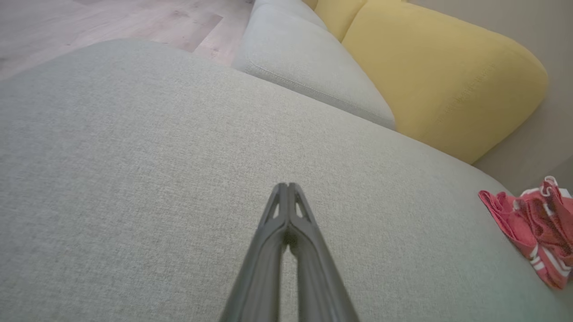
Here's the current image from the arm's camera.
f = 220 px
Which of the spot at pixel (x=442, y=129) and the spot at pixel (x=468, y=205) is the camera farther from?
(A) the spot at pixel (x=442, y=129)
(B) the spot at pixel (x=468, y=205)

A

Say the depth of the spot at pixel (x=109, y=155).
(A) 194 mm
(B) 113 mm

A

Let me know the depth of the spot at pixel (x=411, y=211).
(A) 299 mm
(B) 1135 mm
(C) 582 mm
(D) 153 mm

A

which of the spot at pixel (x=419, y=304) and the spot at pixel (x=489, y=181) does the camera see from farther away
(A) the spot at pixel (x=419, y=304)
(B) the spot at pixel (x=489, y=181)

B

